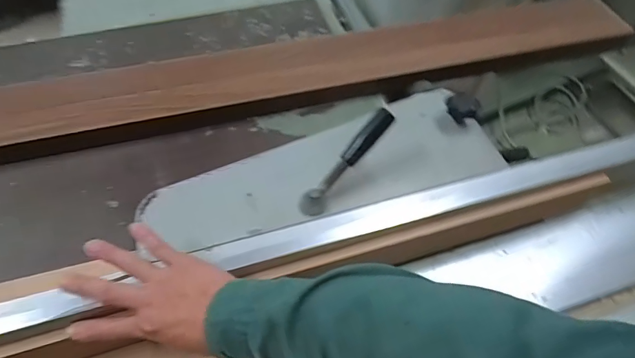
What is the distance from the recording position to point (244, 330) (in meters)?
0.330

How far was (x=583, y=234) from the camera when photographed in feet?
1.872

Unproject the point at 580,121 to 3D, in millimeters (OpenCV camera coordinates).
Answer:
(1166, -253, 1852)

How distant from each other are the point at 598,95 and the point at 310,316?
2.032 m

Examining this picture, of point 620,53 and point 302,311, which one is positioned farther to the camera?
point 620,53

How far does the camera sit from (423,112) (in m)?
0.602

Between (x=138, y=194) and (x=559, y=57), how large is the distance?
6.007ft

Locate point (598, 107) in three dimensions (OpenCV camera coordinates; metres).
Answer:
(1.239, -0.314, 1.842)

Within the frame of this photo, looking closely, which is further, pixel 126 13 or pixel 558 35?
pixel 558 35

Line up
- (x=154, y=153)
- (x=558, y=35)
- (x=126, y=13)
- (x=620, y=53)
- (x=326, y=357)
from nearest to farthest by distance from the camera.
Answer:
(x=326, y=357), (x=154, y=153), (x=126, y=13), (x=558, y=35), (x=620, y=53)

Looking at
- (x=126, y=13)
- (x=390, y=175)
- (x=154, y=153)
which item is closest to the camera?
(x=390, y=175)

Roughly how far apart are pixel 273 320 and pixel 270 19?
64.9 cm

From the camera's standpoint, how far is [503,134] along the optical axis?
5.796 ft

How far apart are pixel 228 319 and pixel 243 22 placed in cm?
62.4

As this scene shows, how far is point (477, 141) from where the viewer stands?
1.949 feet

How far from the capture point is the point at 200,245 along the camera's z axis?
47.3 centimetres

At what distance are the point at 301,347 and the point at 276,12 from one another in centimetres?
69.0

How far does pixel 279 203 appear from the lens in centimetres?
51.3

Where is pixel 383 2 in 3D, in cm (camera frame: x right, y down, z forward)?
(22.1, -59.4, 140.6)

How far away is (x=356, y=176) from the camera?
21.34 inches

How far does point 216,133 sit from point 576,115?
1.788m

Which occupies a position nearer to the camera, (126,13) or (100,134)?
(100,134)

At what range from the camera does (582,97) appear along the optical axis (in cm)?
185.8
